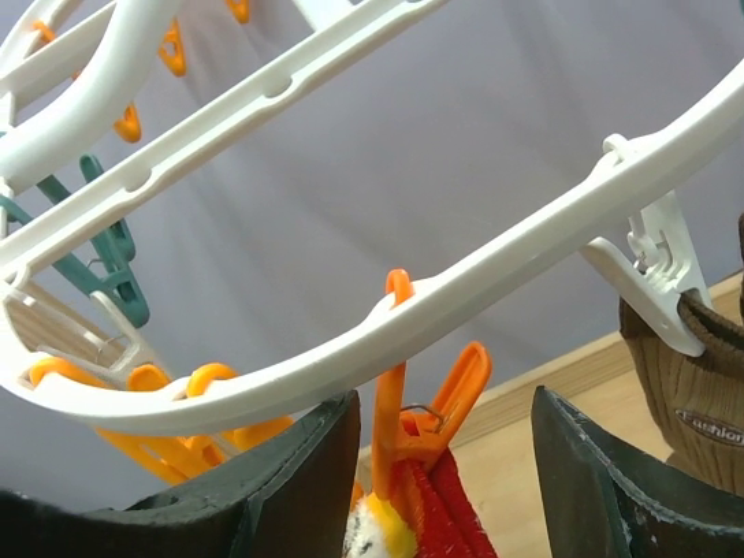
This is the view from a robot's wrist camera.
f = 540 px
Question: Under 0.03 m from my fingertips to the orange plastic clip near [244, 436]?
Answer: no

